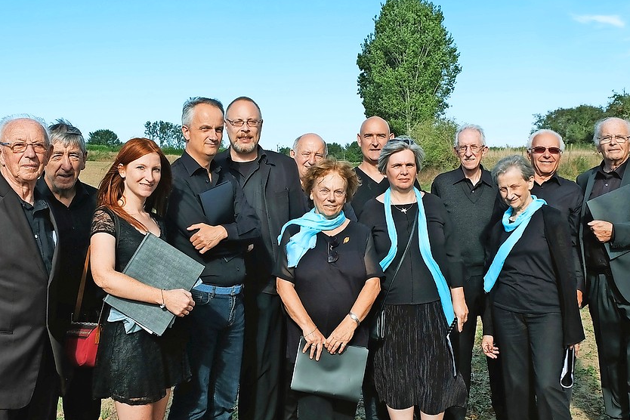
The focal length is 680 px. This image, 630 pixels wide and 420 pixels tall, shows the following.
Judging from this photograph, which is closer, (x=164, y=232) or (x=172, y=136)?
(x=164, y=232)

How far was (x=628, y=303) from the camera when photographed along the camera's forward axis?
16.8 ft

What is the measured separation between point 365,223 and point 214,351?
1317mm

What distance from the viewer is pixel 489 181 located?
5.39m

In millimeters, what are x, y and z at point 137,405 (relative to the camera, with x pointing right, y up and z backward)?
(-843, -925, -3148)

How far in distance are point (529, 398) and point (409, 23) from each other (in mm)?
42327

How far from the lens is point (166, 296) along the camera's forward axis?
123 inches

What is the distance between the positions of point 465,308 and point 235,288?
1.67 m

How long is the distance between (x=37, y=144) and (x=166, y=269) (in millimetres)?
802

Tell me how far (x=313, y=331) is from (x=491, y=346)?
1345 millimetres

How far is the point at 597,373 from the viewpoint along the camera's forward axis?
7140 millimetres

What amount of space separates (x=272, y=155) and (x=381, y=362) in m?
1.62

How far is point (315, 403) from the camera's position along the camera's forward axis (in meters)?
4.22

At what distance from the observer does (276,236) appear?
4741mm

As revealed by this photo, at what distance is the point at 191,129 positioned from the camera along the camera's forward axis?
13.3 ft

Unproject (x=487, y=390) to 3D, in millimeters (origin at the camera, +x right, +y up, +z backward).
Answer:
(1645, -1732, -6587)

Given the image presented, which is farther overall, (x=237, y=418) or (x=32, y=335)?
(x=237, y=418)

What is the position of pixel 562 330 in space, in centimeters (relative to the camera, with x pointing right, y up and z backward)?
(153, -75, -434)

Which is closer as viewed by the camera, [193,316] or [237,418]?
[193,316]

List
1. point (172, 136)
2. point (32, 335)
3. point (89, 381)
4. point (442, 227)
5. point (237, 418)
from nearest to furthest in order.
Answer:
point (32, 335) → point (89, 381) → point (442, 227) → point (237, 418) → point (172, 136)

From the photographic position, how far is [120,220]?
320 centimetres

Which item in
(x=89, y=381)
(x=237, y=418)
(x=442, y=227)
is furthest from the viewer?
(x=237, y=418)

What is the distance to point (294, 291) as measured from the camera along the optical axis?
414 cm
